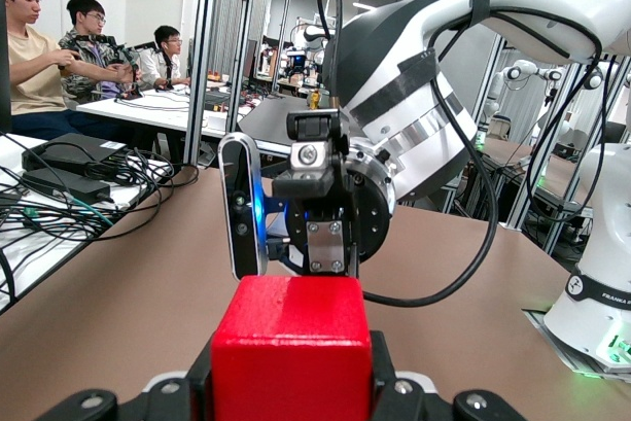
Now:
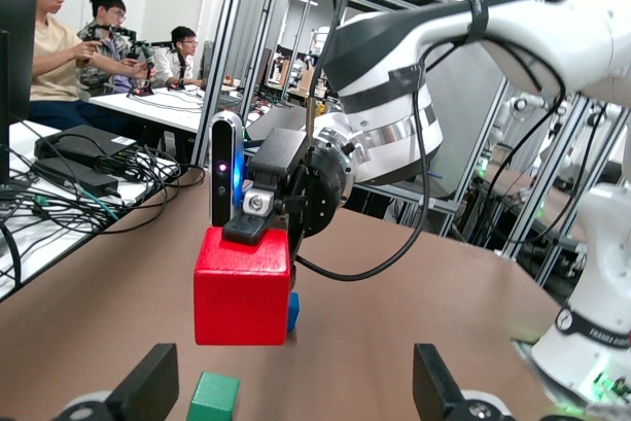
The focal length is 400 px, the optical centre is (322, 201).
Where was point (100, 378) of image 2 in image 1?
[106, 385]
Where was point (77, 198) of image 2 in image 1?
[68, 206]
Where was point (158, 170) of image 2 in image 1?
[150, 172]
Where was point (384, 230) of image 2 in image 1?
hidden
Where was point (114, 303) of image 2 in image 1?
[113, 309]
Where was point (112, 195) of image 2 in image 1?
[105, 200]
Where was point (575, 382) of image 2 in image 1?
[591, 347]
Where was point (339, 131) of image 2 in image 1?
moved
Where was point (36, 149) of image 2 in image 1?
[23, 162]
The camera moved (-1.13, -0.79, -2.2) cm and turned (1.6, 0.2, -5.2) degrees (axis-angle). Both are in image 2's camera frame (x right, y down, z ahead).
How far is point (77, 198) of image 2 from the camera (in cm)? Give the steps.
In image 1: (68, 206)
Lens distortion: small
With the camera's turn undone = (68, 206) rotated by (-1.6, -0.2, 5.2) degrees = (66, 194)
Disparity in x = 66 − 77 = -11 px
Pixels from centre = 66 − 322 = -256 px
Depth = (focal length × move right − pixels from centre × move ahead) / disparity = (400 × (-1.13) − (-256) × (-2.2)) / (-11) = (-452 − 563.2) / (-11) = -1015.2 / (-11) = 92.3 cm
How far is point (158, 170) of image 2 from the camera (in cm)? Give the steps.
In image 1: (150, 172)
Lens distortion: small
With the camera's turn undone = (150, 172) rotated by (-1.6, -0.2, 5.2) degrees = (152, 168)
Disparity in x = 152 − 158 = -6 px, too small to triangulate
Depth by eye ≈ 130.9 cm
